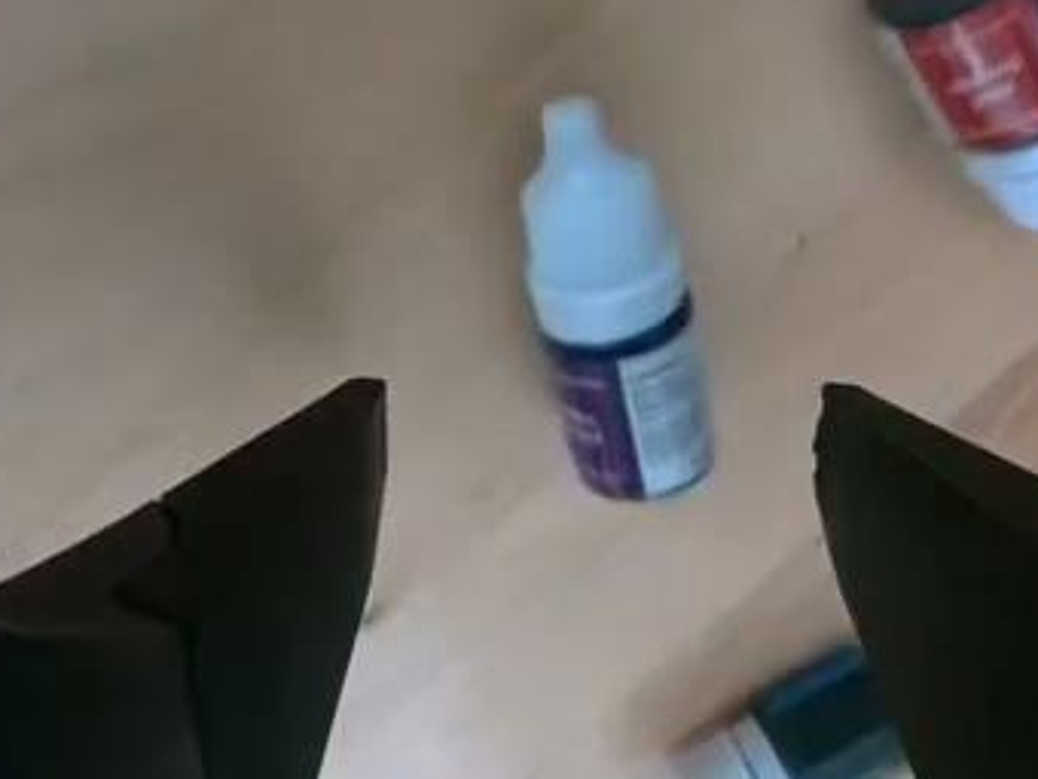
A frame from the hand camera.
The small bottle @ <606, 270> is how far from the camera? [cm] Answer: 11.1 cm
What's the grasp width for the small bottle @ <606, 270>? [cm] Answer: 1.8 cm
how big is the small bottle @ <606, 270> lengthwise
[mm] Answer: 52 mm
